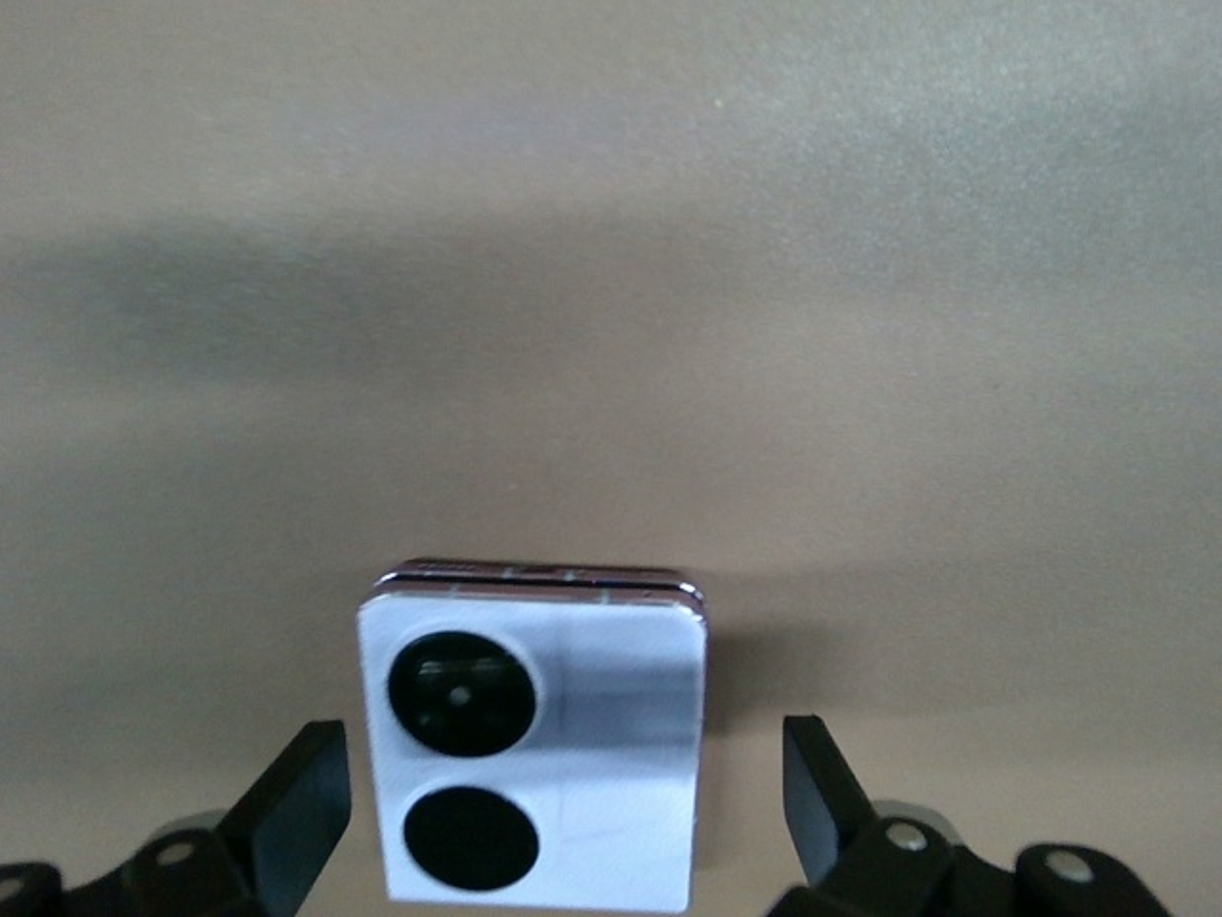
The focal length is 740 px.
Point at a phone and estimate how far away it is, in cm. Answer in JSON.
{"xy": [537, 692], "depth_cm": 15.8}
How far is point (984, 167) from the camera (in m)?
0.14
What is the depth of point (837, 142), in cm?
13.6
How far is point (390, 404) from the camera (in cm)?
15.7
